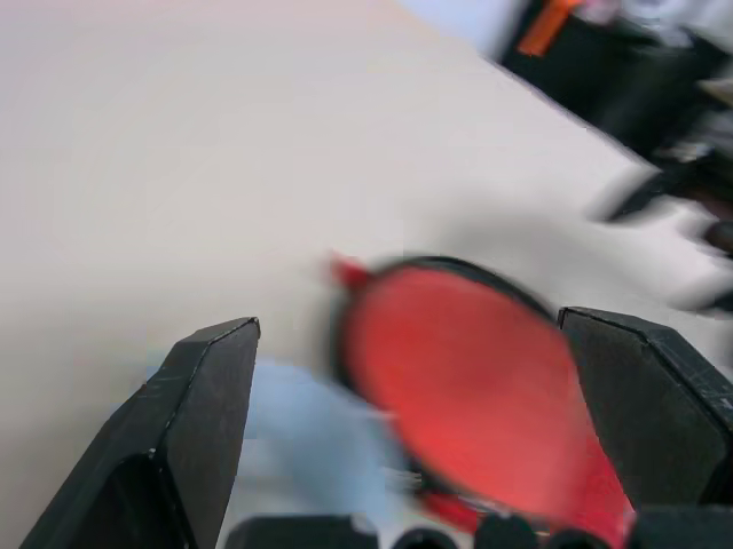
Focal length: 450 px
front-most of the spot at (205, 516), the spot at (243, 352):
The spot at (205, 516)
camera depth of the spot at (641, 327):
80mm
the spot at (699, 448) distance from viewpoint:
63mm
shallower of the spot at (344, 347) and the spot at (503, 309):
The spot at (344, 347)
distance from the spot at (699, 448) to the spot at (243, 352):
80mm
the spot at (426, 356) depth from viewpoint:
250mm
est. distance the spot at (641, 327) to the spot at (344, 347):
168mm
